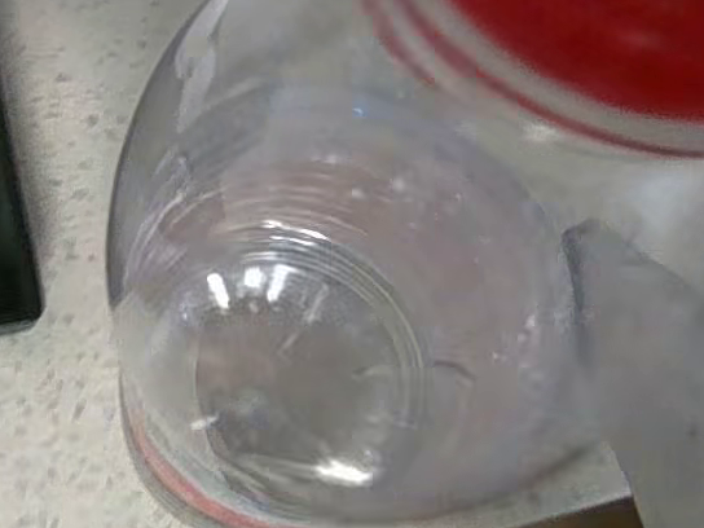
### What's the distance from my viewpoint to point (96, 88), in meters?
approximately 0.243 m

### Point (47, 341) is how far from the camera, in meters?
approximately 0.213 m

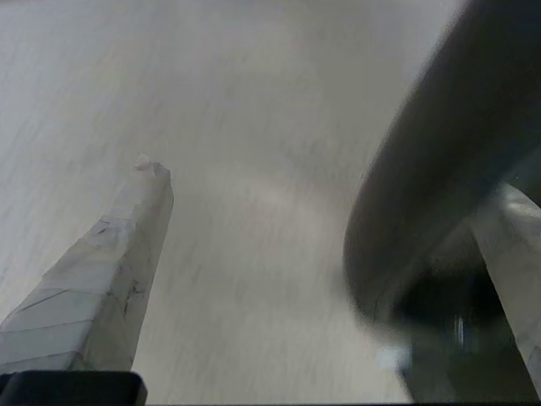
### What's the distance from my viewpoint to point (142, 139), in meters?
approximately 0.238 m

### Point (372, 352) is how far from the camera, in meters?
approximately 0.187 m

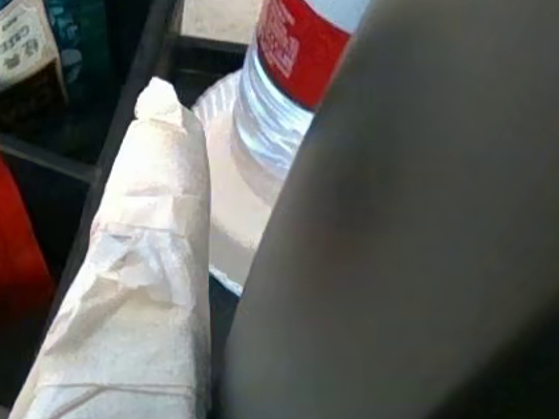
### What's the distance from my viewpoint to point (114, 376), in meters?
approximately 0.086 m

### Point (259, 95) is how far from the camera, in meters?
approximately 0.243 m

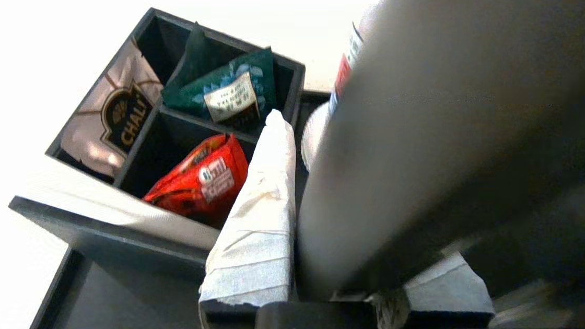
### What's the distance from my viewpoint to the red packet seen at (197, 177), in meters?
approximately 0.202 m

### Point (159, 163) is how far from the camera, in meters?
approximately 0.214 m

